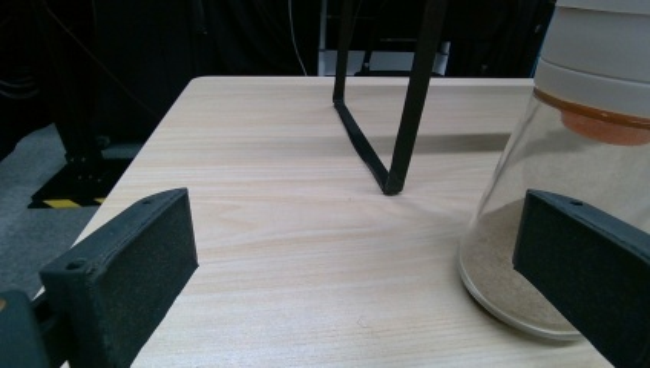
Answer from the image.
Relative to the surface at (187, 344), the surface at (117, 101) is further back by 151.0 cm.
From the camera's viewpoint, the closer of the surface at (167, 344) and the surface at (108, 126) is the surface at (167, 344).
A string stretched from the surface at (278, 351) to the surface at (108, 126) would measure 195.6 cm.
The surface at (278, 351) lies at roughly 20.0 cm from the camera.
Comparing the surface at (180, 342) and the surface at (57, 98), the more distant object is the surface at (57, 98).
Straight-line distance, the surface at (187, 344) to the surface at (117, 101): 188.2 cm.
